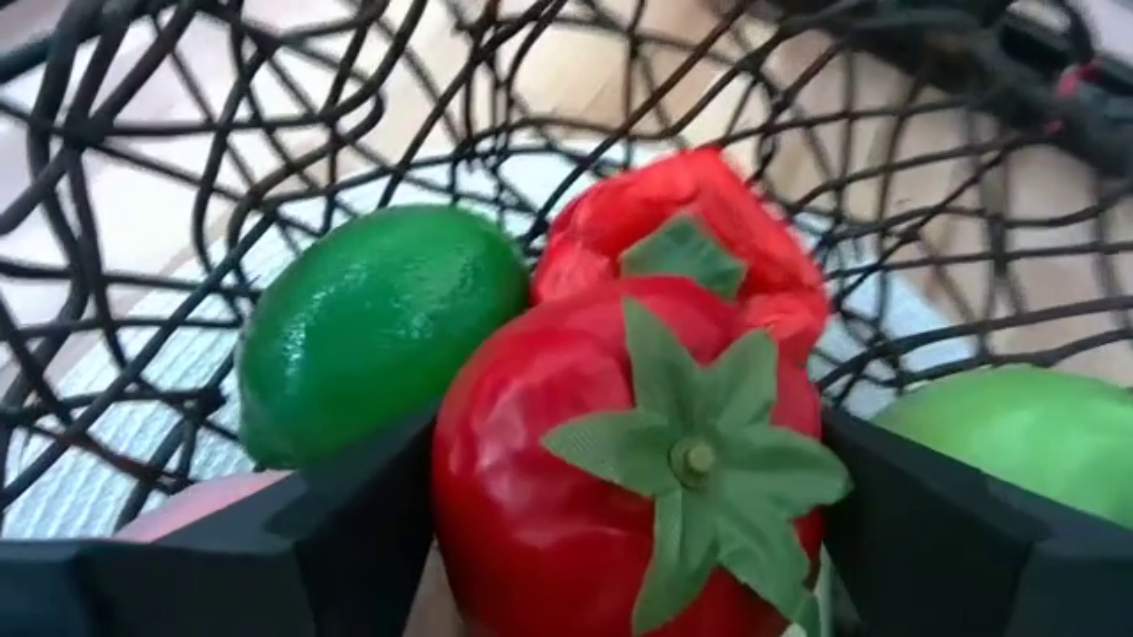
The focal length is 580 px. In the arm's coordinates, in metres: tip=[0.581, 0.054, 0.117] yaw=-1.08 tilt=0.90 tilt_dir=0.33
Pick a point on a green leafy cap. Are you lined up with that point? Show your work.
Green leafy cap: at (602, 460)
Spot straight below the gripper: (624, 423)
Error right in the picture ≈ -0.013 m
Error up in the picture ≈ -0.017 m
Picture right, in the arm's axes = (cos(yaw), sin(yaw)) = (cos(-1.08), sin(-1.08)) = (0.471, -0.882)
Picture up, in the arm's axes = (-sin(yaw), cos(yaw)) = (0.882, 0.471)
Move = error right · picture right + error up · picture up = -0.013 · (0.471, -0.882) + (-0.017) · (0.882, 0.471) = (-0.021, 0.003) m
Goal = tip + move = (0.581, 0.054) + (-0.021, 0.003) = (0.560, 0.057) m
Distance to move = √((-0.021)² + 0.003²) = 0.021 m
Lined up (within 0.02 m)? 0.021 ≥ 0.02, so no
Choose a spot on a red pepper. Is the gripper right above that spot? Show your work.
Red pepper: at (682, 214)
Spot straight below the gripper: (624, 423)
Error right in the picture ≈ 0.019 m
Error up in the picture ≈ 0.058 m
Picture right, in the arm's axes = (cos(yaw), sin(yaw)) = (cos(-1.08), sin(-1.08)) = (0.471, -0.882)
Picture up, in the arm's axes = (-sin(yaw), cos(yaw)) = (0.882, 0.471)
Move = error right · picture right + error up · picture up = 0.019 · (0.471, -0.882) + 0.058 · (0.882, 0.471) = (0.060, 0.011) m
Goal = tip + move = (0.581, 0.054) + (0.060, 0.011) = (0.641, 0.065) m
Distance to move = √(0.060² + 0.011²) = 0.061 m
Lined up (within 0.02 m)? 0.061 ≥ 0.02, so no
